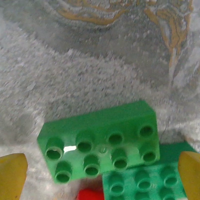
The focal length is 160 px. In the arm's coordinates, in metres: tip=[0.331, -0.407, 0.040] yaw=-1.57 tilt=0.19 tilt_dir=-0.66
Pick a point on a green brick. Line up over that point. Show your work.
Green brick: at (101, 143)
Going straight down, the gripper lands at: (101, 161)
Gap right in the image ≈ 0.000 m
Gap up in the image ≈ 0.013 m
Image right, in the arm's axes = (cos(yaw), sin(yaw)) = (cos(-1.57), sin(-1.57)) = (0.001, -1.000)
Image up, in the arm's axes = (-sin(yaw), cos(yaw)) = (1.000, 0.001)
Move = gap right * image right + gap up * image up = 0.000 * (0.001, -1.000) + 0.013 * (1.000, 0.001) = (0.013, 0.000) m
New position = tip + move = (0.331, -0.407) + (0.013, 0.000) = (0.344, -0.407) m
Distance to move = sqrt(0.013^2 + 0.000^2) = 0.013 m
Lined up to begin with (within 0.02 m)? 0.013 < 0.02, so yes
